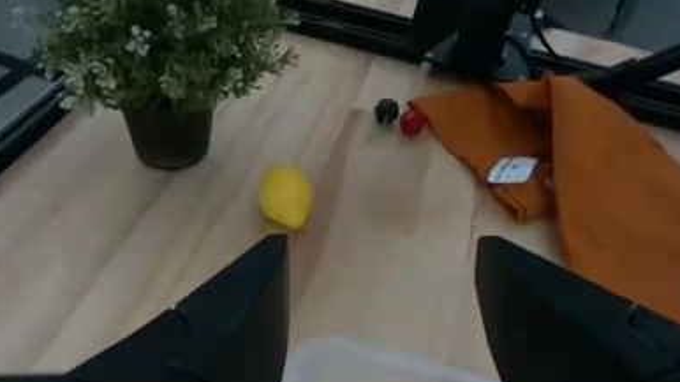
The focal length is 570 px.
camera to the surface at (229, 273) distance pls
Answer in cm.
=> 8.7
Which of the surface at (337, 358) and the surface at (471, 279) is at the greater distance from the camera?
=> surface at (471, 279)
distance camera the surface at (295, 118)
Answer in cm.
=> 58.0
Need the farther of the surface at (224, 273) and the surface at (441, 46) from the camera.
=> surface at (441, 46)
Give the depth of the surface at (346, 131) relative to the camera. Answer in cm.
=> 57.5
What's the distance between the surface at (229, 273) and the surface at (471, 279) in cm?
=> 39.5
